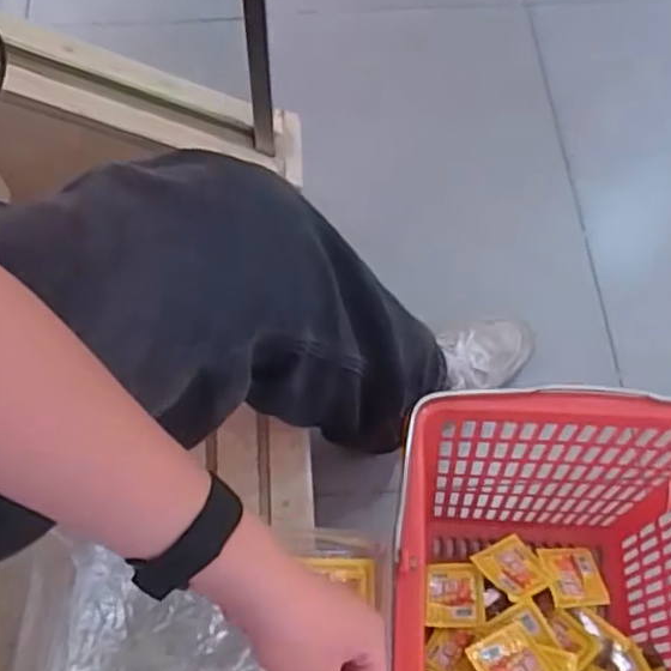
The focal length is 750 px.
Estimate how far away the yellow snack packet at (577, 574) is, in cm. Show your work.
Endpoints: (536, 550), (609, 604)
Actual span ~ 10.0 cm
Apparent span = sqrt((609 - 536)**2 + (604 - 550)**2) = 91 px
Depth = focal length * actual span / apparent span = 750 * 10.0 / 91 = 82.4 cm
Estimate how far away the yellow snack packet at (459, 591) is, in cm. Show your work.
Endpoints: (455, 562), (455, 628)
Actual span ~ 7.2 cm
Apparent span = 628 - 562 = 66 px
Depth = focal length * actual span / apparent span = 750 * 7.2 / 66 = 81.8 cm
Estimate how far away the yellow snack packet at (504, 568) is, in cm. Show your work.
Endpoints: (496, 542), (529, 599)
Actual span ~ 7.2 cm
Apparent span = sqrt((529 - 496)**2 + (599 - 542)**2) = 66 px
Depth = focal length * actual span / apparent span = 750 * 7.2 / 66 = 81.8 cm
